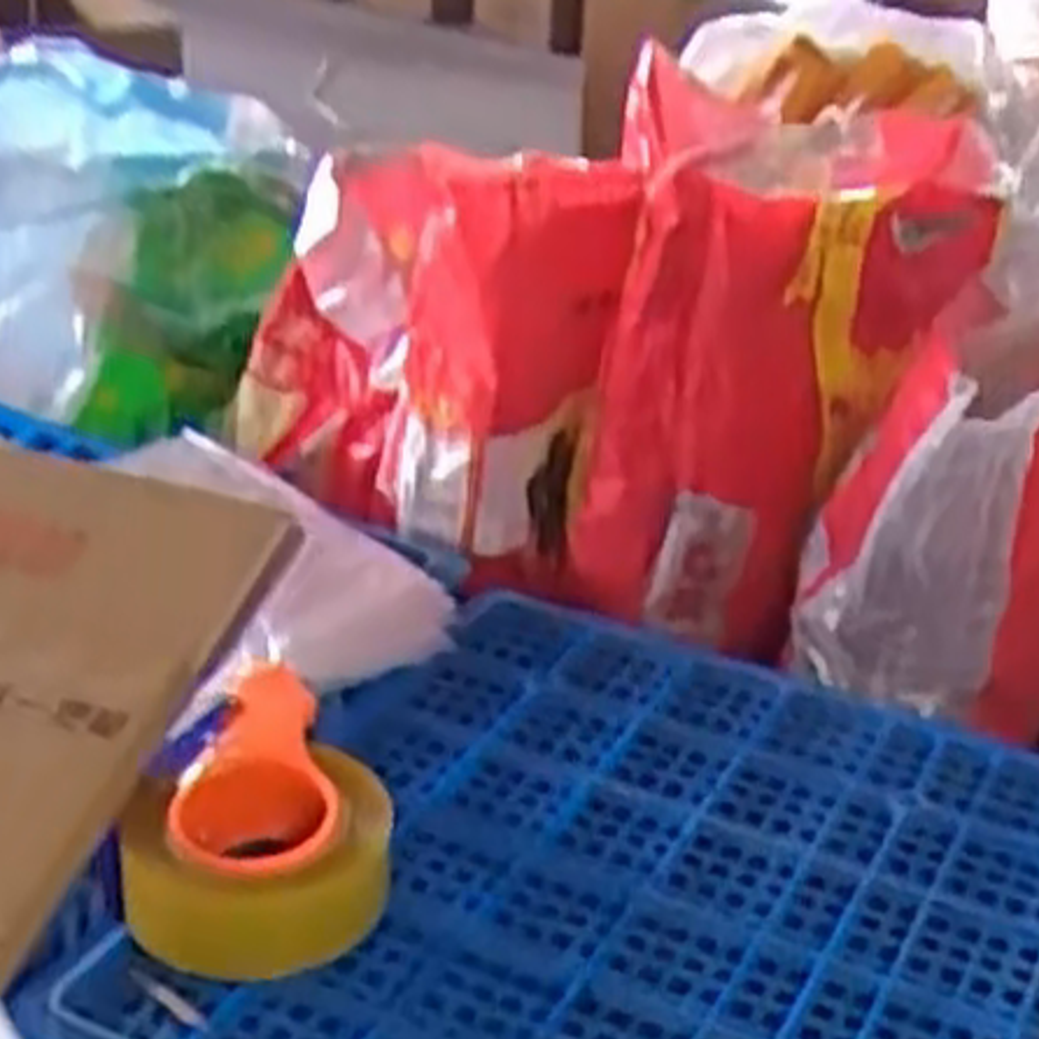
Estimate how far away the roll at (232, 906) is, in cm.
85.4
